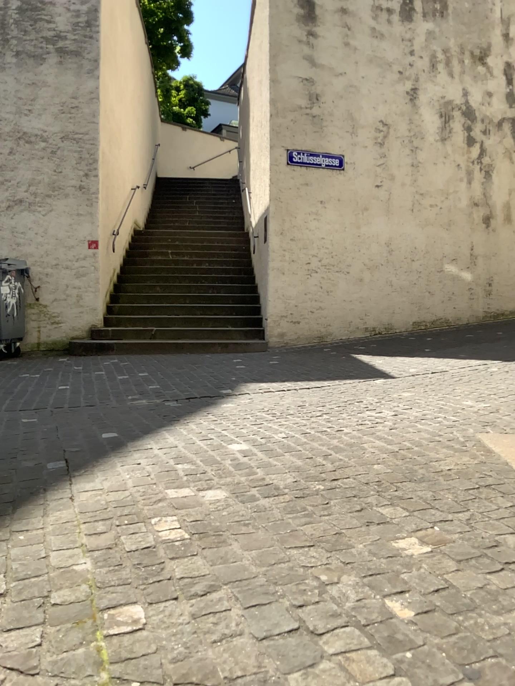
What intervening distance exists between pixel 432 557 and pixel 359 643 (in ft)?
1.57

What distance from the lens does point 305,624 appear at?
4.27 feet

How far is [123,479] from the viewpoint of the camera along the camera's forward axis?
2.27 metres

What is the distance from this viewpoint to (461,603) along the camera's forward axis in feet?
4.58

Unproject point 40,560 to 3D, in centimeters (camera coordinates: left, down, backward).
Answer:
(61, 62, -160)

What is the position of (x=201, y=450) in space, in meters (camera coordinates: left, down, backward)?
(0.28, 0.52, -2.73)

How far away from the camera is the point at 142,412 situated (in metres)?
3.82

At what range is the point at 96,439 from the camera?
3000 millimetres

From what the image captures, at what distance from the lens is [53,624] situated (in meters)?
1.30

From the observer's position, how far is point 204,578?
1.50m

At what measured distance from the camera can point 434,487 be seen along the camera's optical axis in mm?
2184

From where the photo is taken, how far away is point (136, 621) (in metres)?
1.31

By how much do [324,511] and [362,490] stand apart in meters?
0.26

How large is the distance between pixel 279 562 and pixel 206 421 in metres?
1.94

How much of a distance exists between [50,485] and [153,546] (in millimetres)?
708

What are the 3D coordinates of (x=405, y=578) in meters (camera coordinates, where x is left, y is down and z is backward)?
(-0.39, 0.63, -1.50)
